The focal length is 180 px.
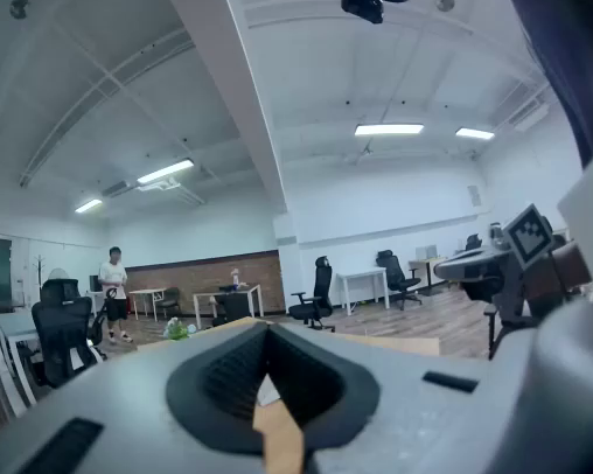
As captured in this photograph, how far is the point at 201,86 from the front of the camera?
1.595m

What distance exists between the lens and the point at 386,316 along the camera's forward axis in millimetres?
2629

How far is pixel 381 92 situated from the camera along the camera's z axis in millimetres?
2198

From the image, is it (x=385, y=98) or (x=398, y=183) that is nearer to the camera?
(x=385, y=98)

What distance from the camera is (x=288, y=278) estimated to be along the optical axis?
137.30 inches

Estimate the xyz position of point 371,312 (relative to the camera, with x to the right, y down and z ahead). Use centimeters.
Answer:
(136.7, 133.2, 296.1)

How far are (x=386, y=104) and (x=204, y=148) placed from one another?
3.228 metres

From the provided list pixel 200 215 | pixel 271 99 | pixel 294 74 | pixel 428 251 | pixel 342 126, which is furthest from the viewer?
pixel 200 215

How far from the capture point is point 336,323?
8.798 feet

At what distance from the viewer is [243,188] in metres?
3.849

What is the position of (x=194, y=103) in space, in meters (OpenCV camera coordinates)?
(-1.325, -1.843, 1.793)

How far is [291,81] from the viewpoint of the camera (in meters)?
1.870

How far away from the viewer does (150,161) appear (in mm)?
2581

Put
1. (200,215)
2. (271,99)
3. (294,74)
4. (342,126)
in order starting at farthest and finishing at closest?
1. (200,215)
2. (342,126)
3. (271,99)
4. (294,74)

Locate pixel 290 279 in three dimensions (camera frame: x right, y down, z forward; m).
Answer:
(-0.119, 0.857, 3.484)

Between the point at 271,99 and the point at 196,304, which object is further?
the point at 196,304

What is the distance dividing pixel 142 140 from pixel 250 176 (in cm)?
228.6

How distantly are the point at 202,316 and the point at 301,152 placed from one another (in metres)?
4.201

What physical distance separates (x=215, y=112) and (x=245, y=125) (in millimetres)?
1588

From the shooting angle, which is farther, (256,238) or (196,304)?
(256,238)

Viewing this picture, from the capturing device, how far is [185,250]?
12.040 feet

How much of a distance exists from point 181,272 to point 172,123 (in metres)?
3.261

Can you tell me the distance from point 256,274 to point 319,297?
6.353 ft
